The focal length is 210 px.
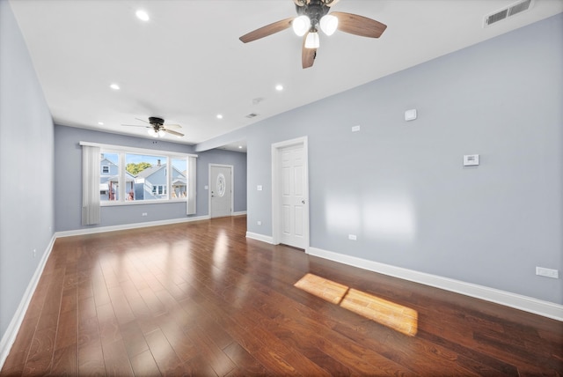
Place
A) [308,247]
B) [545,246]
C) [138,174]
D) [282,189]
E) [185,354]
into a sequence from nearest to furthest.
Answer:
[185,354] < [545,246] < [308,247] < [282,189] < [138,174]

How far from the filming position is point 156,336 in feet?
5.70

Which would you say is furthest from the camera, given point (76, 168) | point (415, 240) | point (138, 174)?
point (138, 174)

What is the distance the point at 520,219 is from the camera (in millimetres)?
2119

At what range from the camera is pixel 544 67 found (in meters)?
2.02

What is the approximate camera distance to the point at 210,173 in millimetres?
8289

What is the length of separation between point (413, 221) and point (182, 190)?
7.39m

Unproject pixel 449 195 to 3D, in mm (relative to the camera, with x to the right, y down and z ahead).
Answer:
(2042, 80, 2494)

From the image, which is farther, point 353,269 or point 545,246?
point 353,269

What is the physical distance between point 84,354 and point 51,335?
529 mm

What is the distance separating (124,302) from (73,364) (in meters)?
0.84

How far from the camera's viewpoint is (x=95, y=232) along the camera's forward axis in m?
5.74

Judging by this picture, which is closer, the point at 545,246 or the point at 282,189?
the point at 545,246

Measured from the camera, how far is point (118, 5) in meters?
1.79

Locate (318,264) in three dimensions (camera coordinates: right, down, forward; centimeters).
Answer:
(61, 125, 337)

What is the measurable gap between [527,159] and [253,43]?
122 inches

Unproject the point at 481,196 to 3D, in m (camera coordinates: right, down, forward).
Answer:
(2.25, 0.09, 2.31)

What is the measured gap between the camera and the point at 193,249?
13.7 feet

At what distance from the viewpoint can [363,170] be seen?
322cm

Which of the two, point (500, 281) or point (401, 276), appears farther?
point (401, 276)

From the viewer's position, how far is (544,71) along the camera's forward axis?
2.02m

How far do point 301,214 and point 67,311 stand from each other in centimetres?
341

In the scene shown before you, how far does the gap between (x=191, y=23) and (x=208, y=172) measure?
6600 millimetres
